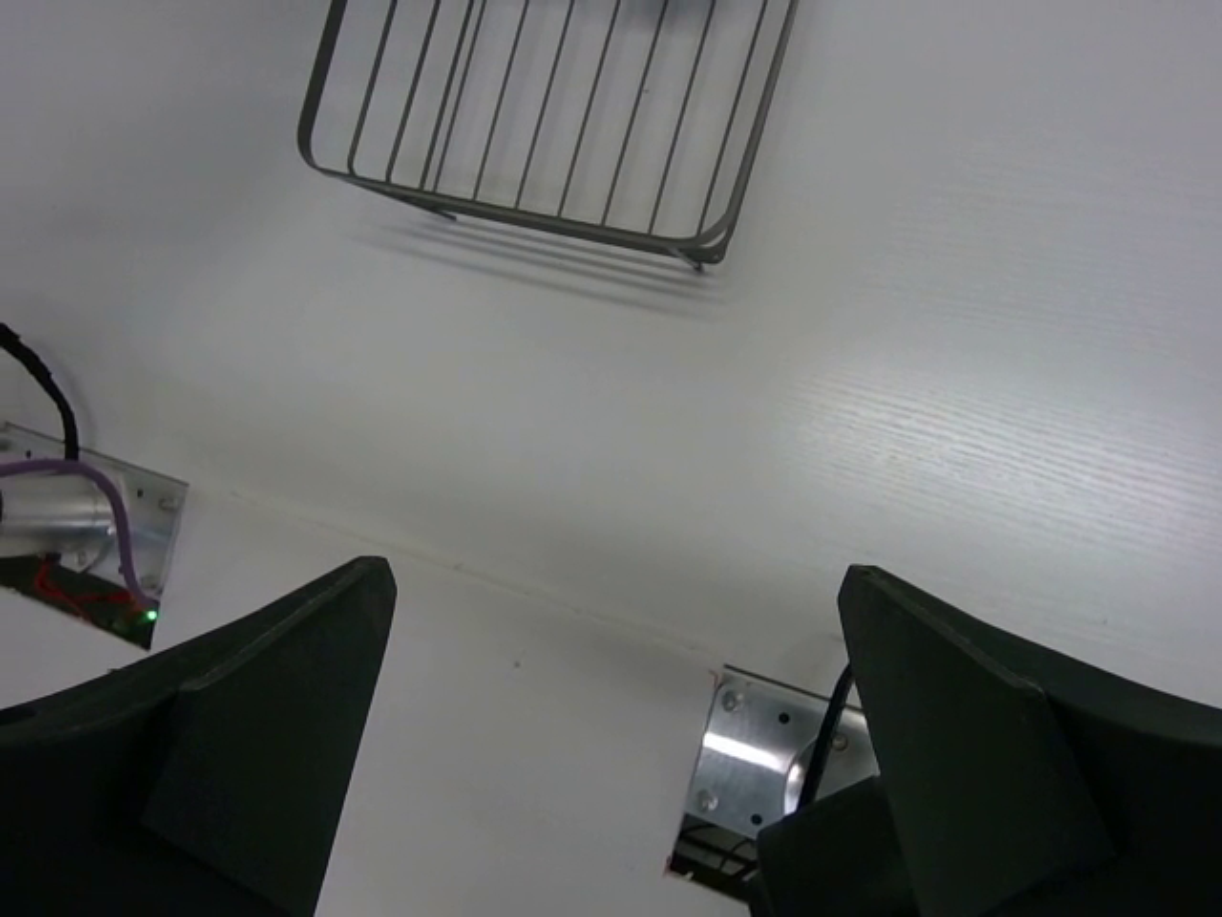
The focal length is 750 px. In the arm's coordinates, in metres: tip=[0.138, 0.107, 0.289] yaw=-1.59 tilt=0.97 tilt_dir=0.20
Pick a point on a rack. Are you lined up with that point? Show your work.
Rack: pixel (505, 209)
Spot straight below the gripper: (772, 545)
Error right in the image ≈ -0.127 m
Error up in the image ≈ 0.181 m
Image right, in the arm's axes = (cos(yaw), sin(yaw)) = (cos(-1.59), sin(-1.59)) = (-0.019, -1.000)
Image up, in the arm's axes = (-sin(yaw), cos(yaw)) = (1.000, -0.019)
Move = error right × image right + error up × image up = -0.127 × (-0.019, -1.000) + 0.181 × (1.000, -0.019) = (0.183, 0.124) m
New position = tip + move = (0.138, 0.107) + (0.183, 0.124) = (0.321, 0.231) m
Length of the move = √(0.183² + 0.124²) = 0.221 m
Lined up (within 0.02 m)? 0.221 ≥ 0.02, so no
